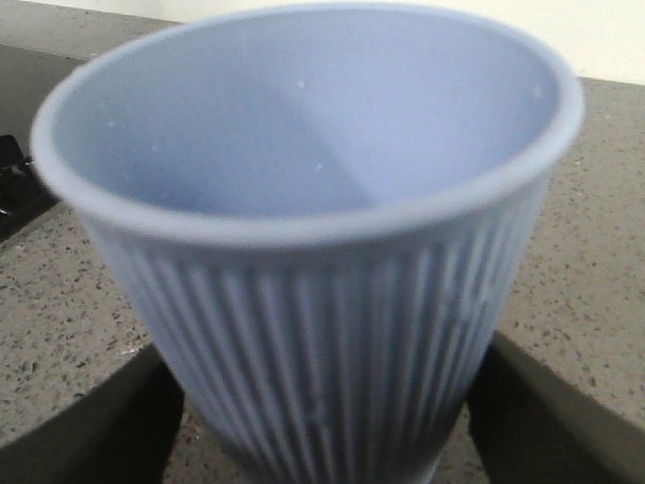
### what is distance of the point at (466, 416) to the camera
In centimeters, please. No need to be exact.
That's 15 cm.

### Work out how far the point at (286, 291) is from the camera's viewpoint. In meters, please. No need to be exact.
Somewhere near 0.06 m.

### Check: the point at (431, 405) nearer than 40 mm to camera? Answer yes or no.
No

